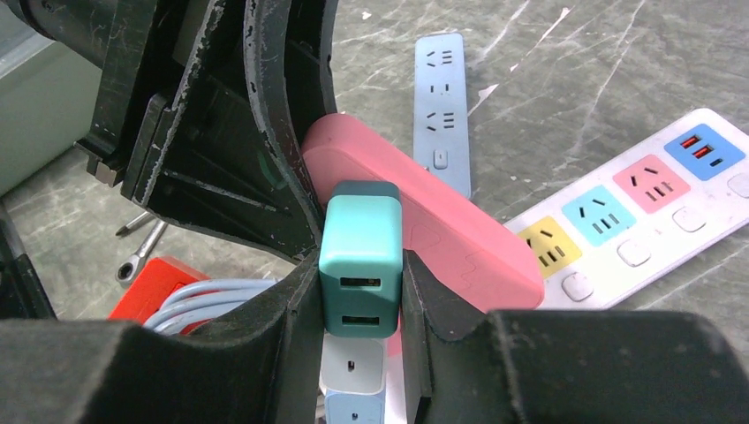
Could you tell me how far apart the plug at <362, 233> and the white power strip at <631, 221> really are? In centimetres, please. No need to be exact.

That's roughly 21 cm.

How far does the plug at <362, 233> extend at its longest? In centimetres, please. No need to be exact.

About 6 cm.

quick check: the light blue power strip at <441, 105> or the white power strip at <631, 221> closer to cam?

The white power strip is closer.

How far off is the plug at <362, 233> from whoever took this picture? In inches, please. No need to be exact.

Roughly 5 in.

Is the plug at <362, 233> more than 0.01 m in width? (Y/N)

Y.

